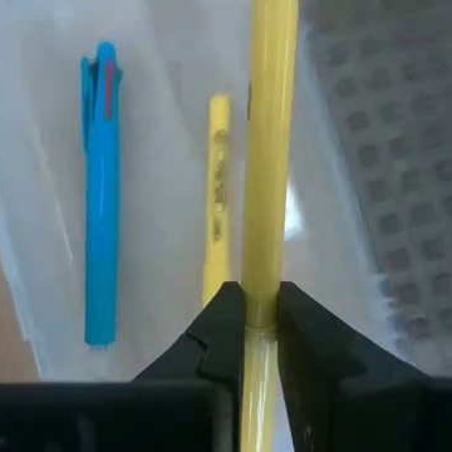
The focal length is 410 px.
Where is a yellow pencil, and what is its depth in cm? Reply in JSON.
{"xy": [268, 151], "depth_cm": 9.0}
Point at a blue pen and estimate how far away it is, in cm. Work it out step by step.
Pixel: (99, 188)
Edge pixels: (101, 42), (101, 345)
Size in pixels = 345 - 42 = 303 px
Real size ~ 13.5 cm
Distance from the camera = focal length * real size / size in pixels = 410 * 13.5 / 303 = 18.3 cm
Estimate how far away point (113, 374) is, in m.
0.185
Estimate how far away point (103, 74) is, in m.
0.180
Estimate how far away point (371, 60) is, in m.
0.196
